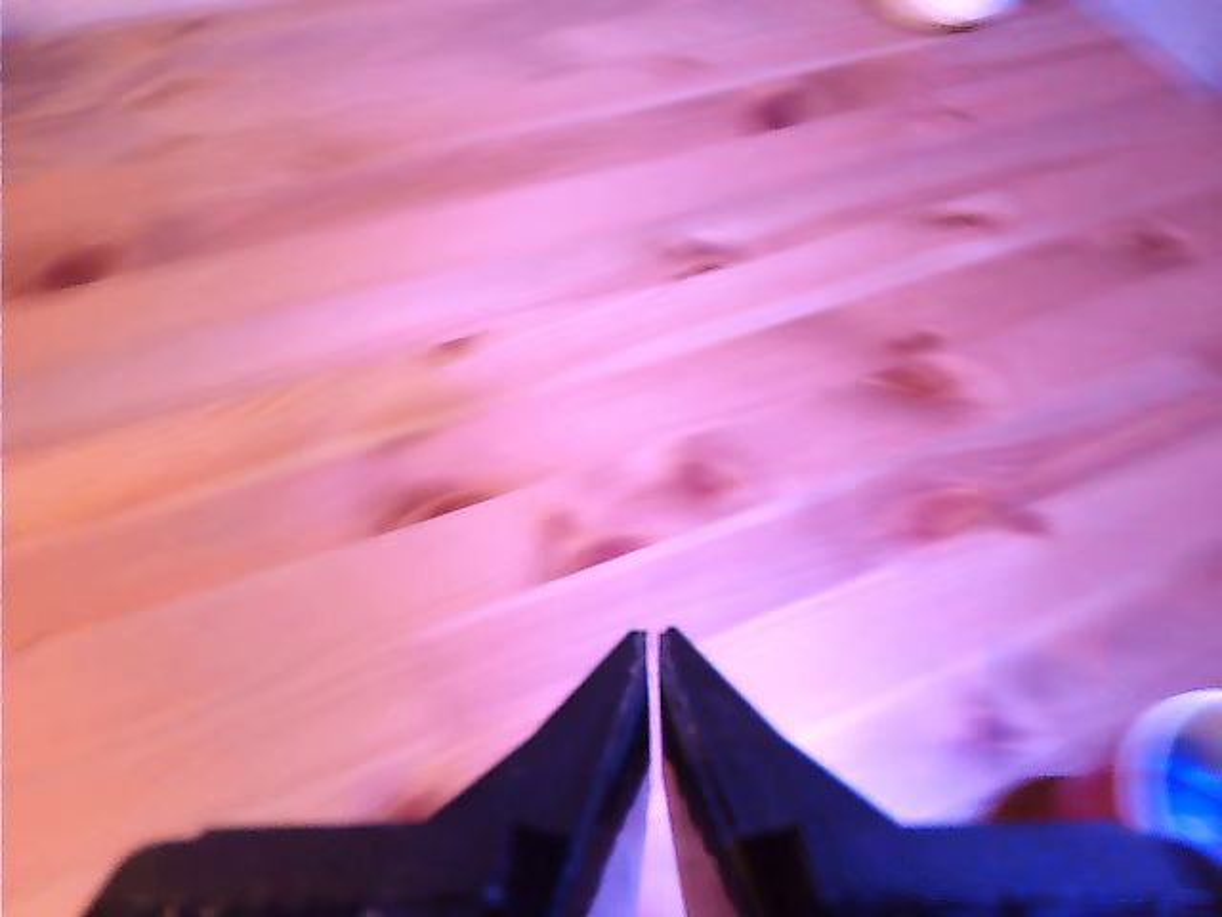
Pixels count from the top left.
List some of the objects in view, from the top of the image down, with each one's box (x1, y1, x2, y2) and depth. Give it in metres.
1. white round object: [1115, 690, 1222, 842], 0.260 m
2. red object: [987, 768, 1121, 823], 0.279 m

